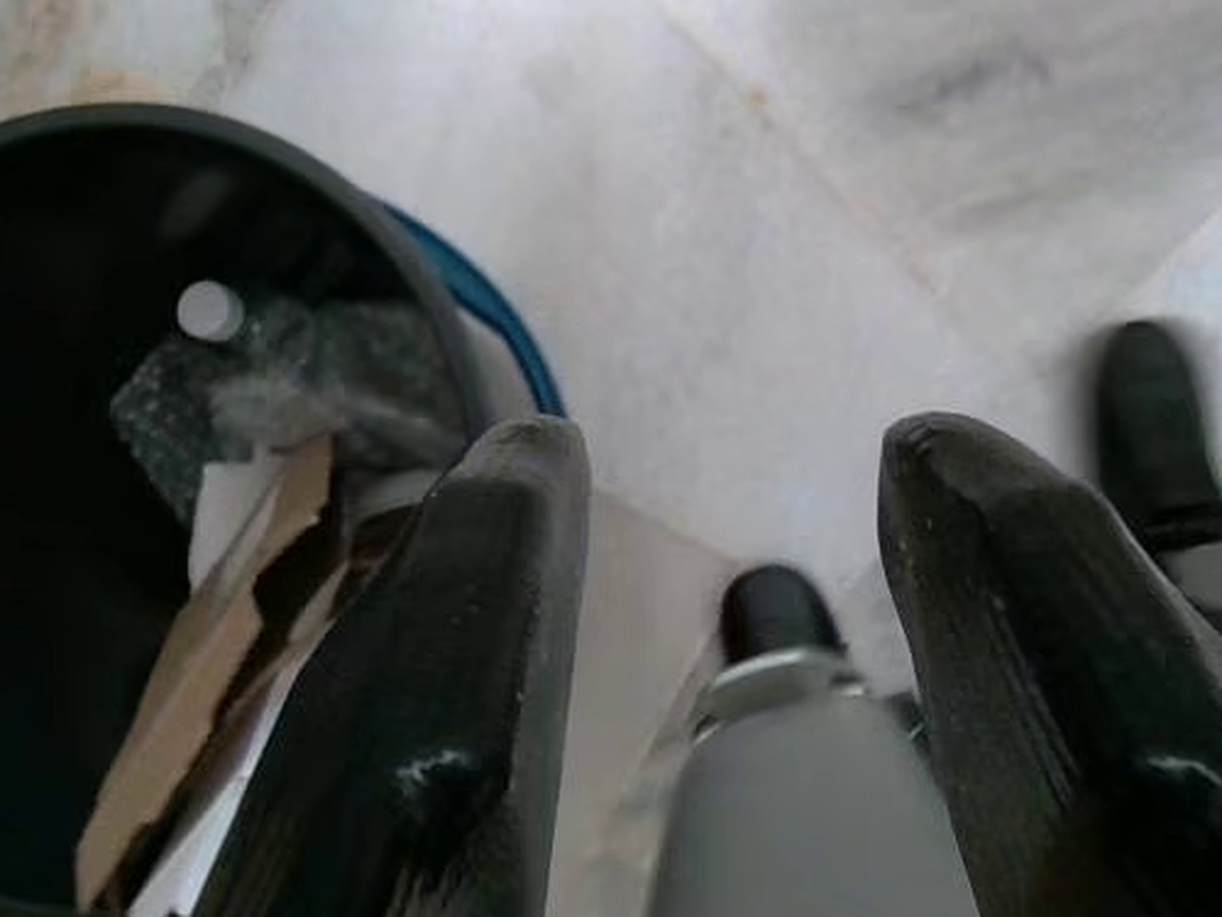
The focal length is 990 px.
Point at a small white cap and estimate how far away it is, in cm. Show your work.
Location: (206, 309)
Edge pixels: (180, 301), (240, 322)
Size in pixels = √((240 - 180)² + (322 - 301)²) = 64 px
Actual size ≈ 3.0 cm
Depth = focal length · actual size / size in pixels = 990 · 3.0 / 64 = 46.4 cm
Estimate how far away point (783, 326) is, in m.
0.622
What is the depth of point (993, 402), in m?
0.611
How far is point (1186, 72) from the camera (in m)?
0.613
